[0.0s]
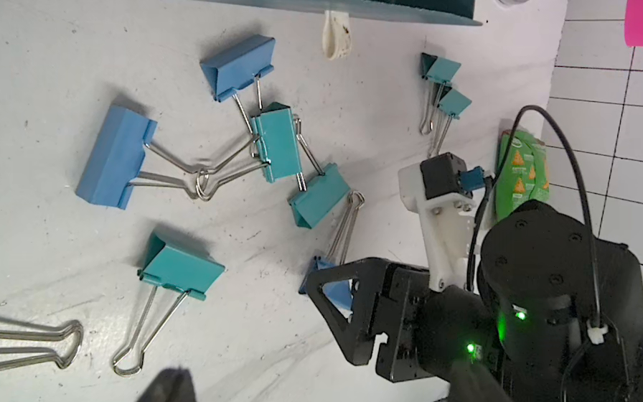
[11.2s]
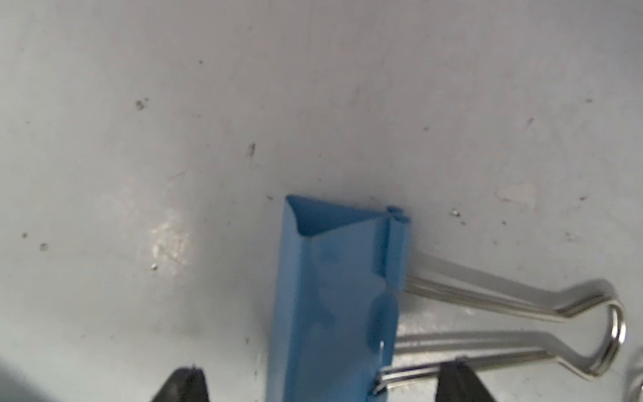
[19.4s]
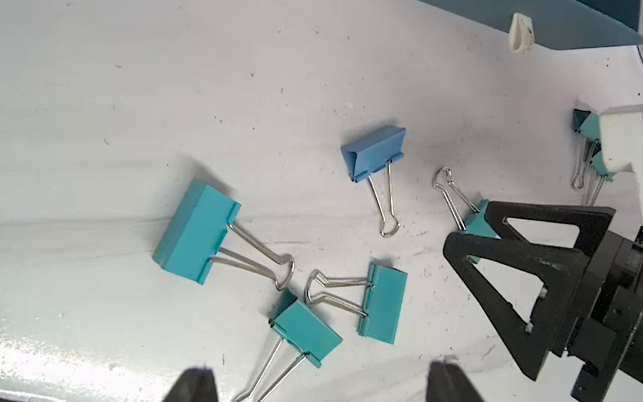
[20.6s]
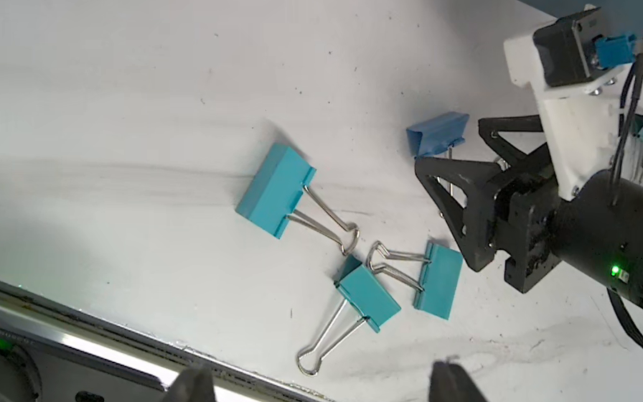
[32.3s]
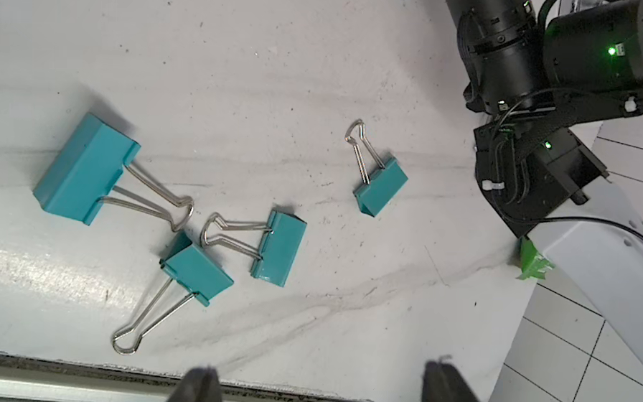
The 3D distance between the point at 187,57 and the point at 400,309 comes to 0.39 meters.
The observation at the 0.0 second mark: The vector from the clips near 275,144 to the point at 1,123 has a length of 0.17 meters.
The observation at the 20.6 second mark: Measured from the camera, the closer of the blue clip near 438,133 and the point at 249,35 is the point at 249,35.
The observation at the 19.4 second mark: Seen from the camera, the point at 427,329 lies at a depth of 0.44 meters.
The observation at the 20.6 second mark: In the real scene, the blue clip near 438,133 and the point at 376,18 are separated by 0.10 meters, point to point.
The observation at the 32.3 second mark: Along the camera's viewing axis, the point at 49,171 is 0.26 meters out.
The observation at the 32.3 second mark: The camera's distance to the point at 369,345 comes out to 0.56 meters.
